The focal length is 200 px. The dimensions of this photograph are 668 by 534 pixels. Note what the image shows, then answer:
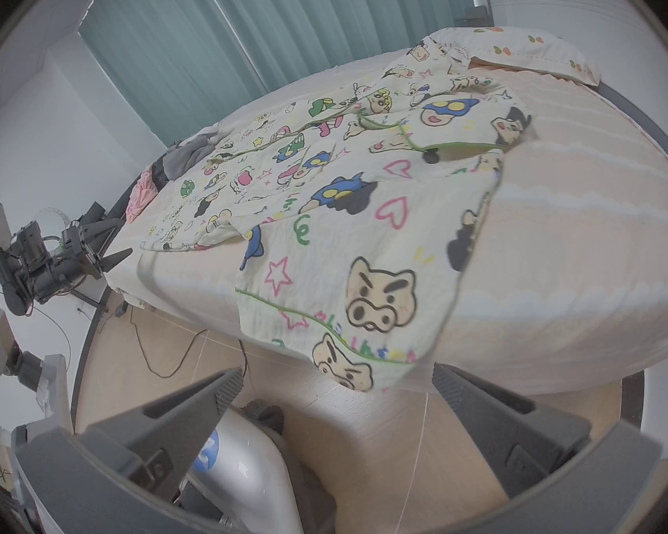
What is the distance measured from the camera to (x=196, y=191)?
34.8cm

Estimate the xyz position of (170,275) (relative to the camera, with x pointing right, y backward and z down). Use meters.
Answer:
(-0.227, -0.233, 0.011)

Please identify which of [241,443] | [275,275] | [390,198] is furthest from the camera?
[241,443]

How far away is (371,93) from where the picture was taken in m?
0.225

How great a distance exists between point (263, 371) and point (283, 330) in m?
0.512

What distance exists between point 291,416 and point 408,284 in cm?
54.0

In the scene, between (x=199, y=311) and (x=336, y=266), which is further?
(x=199, y=311)

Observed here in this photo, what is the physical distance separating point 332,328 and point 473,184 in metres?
0.135

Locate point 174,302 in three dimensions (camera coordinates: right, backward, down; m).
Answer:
(-0.287, -0.299, 0.064)

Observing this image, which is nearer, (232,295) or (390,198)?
(390,198)

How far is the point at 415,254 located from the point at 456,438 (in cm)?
47.8

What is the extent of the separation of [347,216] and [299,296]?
0.066 metres

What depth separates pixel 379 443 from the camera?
360 millimetres

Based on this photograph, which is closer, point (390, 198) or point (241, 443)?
point (390, 198)

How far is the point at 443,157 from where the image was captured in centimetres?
14.1

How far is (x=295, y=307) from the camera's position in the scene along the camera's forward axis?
0.145 metres

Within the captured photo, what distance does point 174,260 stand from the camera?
23.6cm

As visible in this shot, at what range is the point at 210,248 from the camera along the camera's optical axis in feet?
0.667

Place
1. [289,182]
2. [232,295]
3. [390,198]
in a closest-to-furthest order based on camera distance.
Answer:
[390,198], [232,295], [289,182]

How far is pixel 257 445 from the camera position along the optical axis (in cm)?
24.8

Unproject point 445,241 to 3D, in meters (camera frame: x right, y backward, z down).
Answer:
(0.064, -0.106, -0.014)

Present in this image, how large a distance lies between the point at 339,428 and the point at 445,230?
511mm

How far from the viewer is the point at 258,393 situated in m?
0.516
